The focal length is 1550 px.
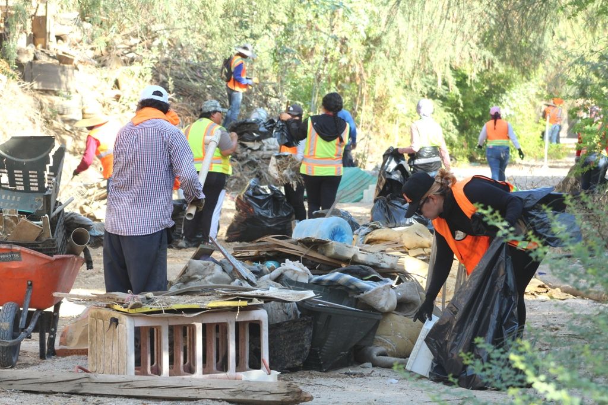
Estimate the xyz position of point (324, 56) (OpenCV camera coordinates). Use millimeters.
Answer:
(488, -3482, 36909)

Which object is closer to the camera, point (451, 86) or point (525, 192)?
point (525, 192)

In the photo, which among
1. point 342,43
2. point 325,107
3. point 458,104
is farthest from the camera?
point 458,104

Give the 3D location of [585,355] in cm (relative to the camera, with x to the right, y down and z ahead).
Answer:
(87, 47, 478)

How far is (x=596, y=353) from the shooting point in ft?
18.8

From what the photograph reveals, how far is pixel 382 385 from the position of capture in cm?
904

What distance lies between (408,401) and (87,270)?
32.4 ft

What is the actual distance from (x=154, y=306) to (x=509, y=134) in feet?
60.8

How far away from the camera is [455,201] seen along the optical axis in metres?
9.02

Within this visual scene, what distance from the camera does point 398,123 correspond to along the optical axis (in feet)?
148

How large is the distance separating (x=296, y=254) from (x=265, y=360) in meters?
2.93

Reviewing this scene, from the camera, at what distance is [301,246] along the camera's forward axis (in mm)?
11390

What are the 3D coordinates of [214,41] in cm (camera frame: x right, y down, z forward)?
(-159, -287, 2751)

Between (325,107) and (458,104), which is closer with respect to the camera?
(325,107)

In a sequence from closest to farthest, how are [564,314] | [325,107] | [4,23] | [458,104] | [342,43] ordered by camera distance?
1. [564,314]
2. [325,107]
3. [4,23]
4. [342,43]
5. [458,104]

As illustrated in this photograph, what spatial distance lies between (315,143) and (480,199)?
8307 millimetres

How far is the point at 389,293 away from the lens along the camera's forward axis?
399 inches

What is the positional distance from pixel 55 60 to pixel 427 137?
948 cm

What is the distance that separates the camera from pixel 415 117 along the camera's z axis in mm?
45919

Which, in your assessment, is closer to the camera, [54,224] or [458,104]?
[54,224]

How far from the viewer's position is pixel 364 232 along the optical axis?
16.3 m

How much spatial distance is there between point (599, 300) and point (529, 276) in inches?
96.6

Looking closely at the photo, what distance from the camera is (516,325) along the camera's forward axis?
8747 mm
